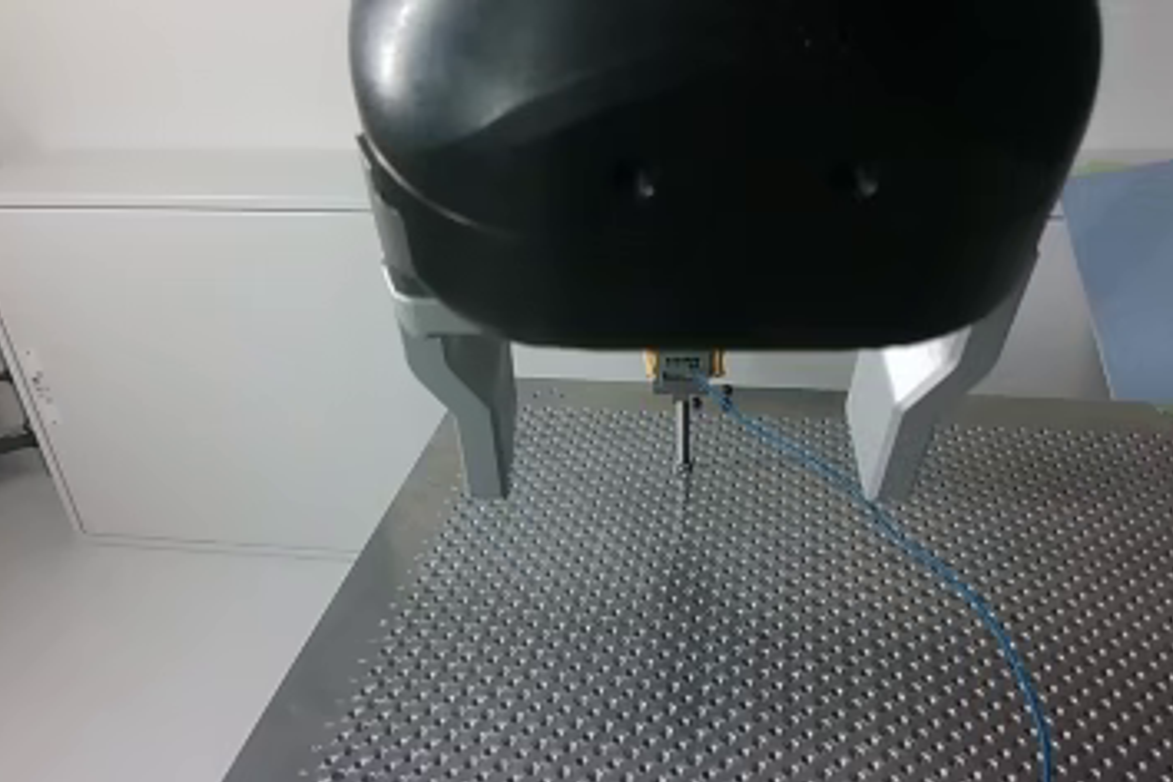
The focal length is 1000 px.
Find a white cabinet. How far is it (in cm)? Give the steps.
Location: (197, 382)
Endpoints: (140, 150), (273, 546)
Size in the image = sqrt((273 - 140)^2 + (546 - 150)^2) = 418 px
Actual size ≈ 74.8 cm
Depth = focal length * actual size / size in the image = 1000 * 74.8 / 418 = 178.9 cm
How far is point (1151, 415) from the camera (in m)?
0.966
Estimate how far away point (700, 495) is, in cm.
88.3
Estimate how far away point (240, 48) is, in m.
1.659
